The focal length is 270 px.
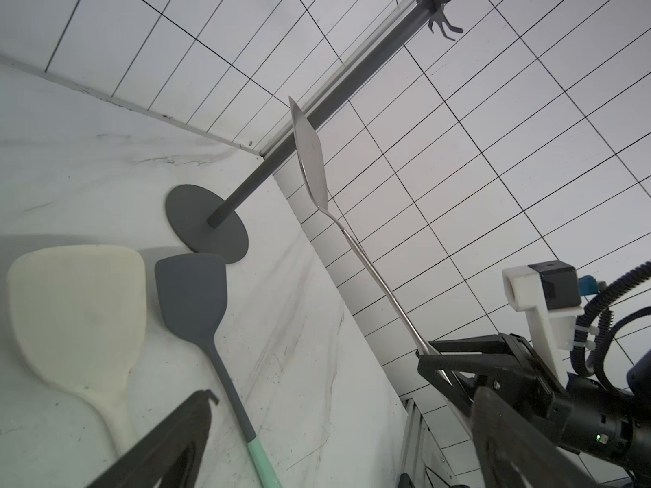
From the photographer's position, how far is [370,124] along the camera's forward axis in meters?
0.675

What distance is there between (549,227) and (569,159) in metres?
0.126

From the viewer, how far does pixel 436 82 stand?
0.606 metres

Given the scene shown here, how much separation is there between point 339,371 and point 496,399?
0.461 meters

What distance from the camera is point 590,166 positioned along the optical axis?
0.506 m

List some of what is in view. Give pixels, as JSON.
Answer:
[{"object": "blade", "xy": [309, 155]}]

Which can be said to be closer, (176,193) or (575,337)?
(575,337)

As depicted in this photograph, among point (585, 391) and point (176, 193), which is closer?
point (585, 391)

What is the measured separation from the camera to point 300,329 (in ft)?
1.589

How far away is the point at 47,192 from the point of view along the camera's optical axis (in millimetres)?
276

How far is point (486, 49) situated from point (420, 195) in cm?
30.2

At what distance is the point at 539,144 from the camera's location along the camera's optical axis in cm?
53.6

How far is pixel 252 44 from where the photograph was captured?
51.0cm

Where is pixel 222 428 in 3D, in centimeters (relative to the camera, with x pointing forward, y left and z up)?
(29.0, 10.9, -18.3)

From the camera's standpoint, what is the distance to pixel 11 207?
0.811 ft

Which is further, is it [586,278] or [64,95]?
[64,95]

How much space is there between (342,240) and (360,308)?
17.5cm

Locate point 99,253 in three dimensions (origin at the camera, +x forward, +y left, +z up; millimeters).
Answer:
(239, 194, -8)
